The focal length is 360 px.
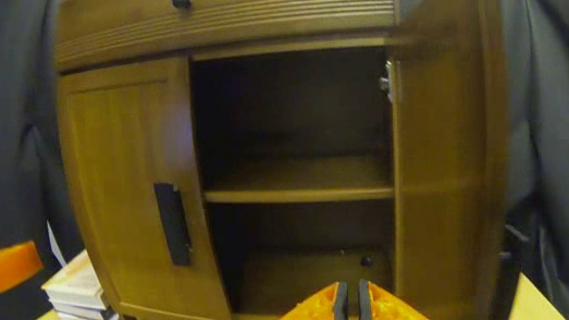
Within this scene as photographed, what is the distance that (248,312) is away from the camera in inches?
23.55

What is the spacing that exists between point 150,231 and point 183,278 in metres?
0.105

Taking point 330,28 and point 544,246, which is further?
point 544,246

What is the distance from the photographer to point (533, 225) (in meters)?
0.990

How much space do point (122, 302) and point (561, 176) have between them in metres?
1.242

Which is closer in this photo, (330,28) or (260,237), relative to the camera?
(330,28)

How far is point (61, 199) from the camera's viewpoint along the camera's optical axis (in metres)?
1.185

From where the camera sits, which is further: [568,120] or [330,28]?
[568,120]

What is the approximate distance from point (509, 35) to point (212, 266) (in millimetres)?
1263

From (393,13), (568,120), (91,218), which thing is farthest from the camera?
(568,120)

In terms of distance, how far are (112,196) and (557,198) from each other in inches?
46.73

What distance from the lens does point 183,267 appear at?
543 mm

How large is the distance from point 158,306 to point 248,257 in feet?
1.171

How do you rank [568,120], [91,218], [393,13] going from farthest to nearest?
[568,120] → [91,218] → [393,13]

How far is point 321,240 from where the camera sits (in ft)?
3.220

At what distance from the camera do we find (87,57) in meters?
0.489

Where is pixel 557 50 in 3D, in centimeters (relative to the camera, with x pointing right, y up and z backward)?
(84.1, 38.7, -79.5)

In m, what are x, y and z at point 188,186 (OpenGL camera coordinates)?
(-0.142, -0.045, -0.499)

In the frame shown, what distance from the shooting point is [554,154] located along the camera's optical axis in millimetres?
868

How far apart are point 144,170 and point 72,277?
1.556ft

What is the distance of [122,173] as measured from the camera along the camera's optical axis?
1.710 feet

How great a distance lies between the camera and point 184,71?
46.3cm

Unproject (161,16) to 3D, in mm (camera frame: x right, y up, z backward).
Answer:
(-191, 231, -455)
